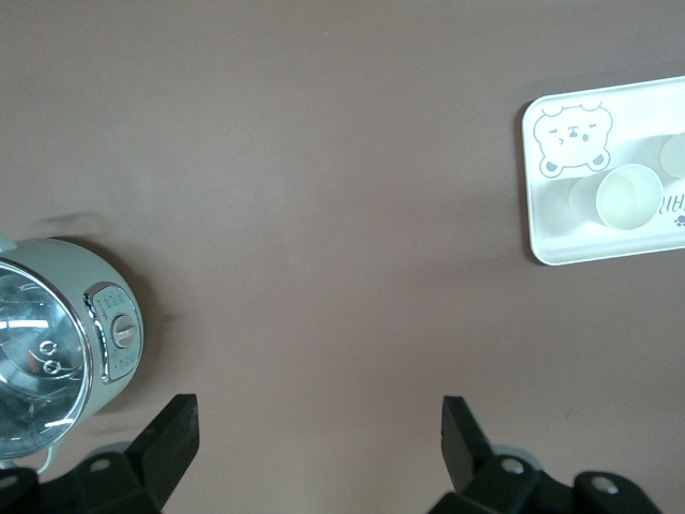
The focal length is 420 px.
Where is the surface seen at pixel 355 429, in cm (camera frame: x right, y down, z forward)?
(1.5, 24.8, 61.0)

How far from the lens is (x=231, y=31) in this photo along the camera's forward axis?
52.9 cm

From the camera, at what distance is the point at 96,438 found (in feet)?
2.02

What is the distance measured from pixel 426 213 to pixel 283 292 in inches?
8.87

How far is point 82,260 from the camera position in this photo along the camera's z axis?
51.6cm

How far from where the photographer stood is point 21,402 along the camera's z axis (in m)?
0.52

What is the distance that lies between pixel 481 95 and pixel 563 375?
1.339ft

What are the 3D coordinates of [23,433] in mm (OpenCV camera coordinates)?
(-397, 211, 506)

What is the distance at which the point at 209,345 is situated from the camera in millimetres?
593

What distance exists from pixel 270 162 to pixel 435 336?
332 millimetres

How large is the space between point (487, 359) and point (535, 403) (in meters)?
0.10

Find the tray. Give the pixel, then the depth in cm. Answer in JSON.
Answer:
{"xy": [557, 241], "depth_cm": 56.1}

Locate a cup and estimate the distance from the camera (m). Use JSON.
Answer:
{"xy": [628, 199], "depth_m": 0.474}

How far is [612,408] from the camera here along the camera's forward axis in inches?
23.69

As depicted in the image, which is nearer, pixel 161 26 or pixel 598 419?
pixel 161 26

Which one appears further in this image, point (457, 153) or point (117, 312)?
point (457, 153)

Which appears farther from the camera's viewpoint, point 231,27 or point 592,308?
point 592,308

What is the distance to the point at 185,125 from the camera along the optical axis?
0.55 meters

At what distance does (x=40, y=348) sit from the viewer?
50.4 centimetres
